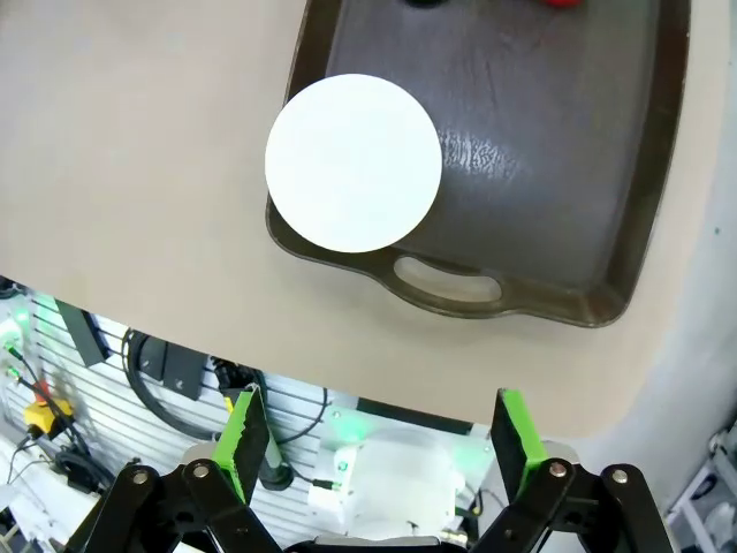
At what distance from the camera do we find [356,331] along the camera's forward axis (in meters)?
0.345

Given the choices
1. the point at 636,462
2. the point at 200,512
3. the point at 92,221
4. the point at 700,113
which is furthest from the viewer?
the point at 636,462

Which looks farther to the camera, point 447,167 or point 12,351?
point 12,351

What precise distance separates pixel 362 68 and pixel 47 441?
34.55 inches

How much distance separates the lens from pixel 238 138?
1.018 feet

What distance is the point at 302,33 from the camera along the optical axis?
0.828 ft

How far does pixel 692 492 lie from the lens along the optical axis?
136.6cm

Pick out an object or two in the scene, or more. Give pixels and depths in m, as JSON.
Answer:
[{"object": "dark brown tray", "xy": [576, 138], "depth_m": 0.270}]

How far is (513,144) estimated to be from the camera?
0.280 m

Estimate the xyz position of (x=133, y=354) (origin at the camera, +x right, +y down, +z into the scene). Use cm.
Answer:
(-35.3, 10.3, 54.9)

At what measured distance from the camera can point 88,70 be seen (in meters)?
0.306

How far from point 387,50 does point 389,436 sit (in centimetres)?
44.9

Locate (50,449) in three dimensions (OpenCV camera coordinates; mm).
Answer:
(-664, 342, 637)

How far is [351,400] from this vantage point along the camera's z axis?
20.96 inches

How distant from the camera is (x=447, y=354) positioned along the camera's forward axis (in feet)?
1.118

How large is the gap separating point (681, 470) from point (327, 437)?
179.8 cm

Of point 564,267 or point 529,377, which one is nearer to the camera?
point 564,267

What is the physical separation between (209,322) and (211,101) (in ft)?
0.639
